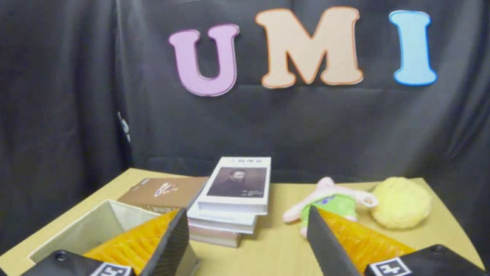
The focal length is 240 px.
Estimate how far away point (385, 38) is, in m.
0.72
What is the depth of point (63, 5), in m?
0.66
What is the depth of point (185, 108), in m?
1.02
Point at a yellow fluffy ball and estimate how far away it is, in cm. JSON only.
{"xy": [403, 207], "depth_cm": 46.4}
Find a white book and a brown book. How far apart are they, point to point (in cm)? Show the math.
White book: pixel (239, 181), depth: about 62.3 cm
Brown book: pixel (158, 194), depth: about 62.8 cm
Difference across the image: about 24.3 cm
Depth difference = 62.8 - 62.3 = 0.5 cm
Straight-line distance = sqrt(difference across the image^2 + depth difference^2) = sqrt(24.3^2 + 0.5^2) = 24.3 cm
